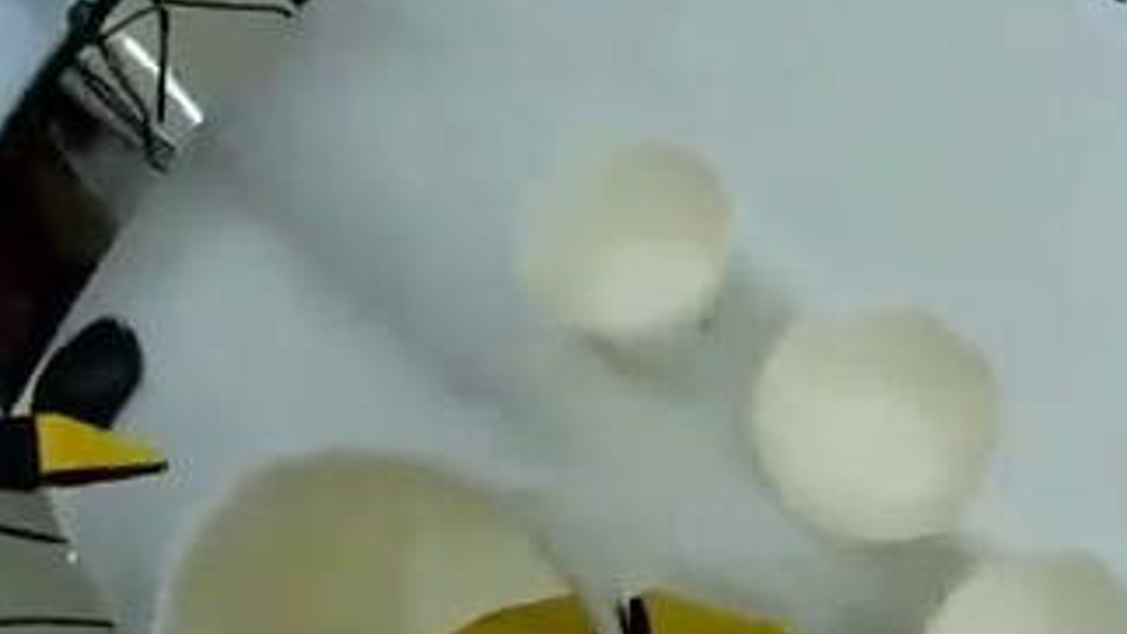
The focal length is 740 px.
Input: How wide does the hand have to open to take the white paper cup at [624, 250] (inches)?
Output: Close to 2.7 in.
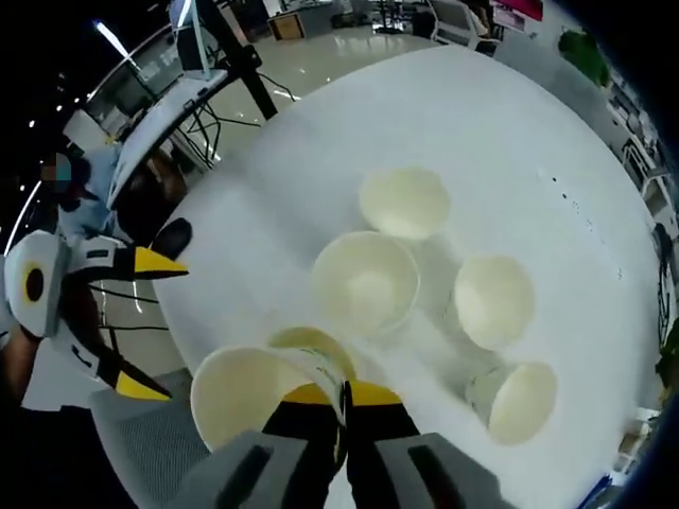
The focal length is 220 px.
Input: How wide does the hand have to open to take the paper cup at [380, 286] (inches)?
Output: Close to 2.8 in.
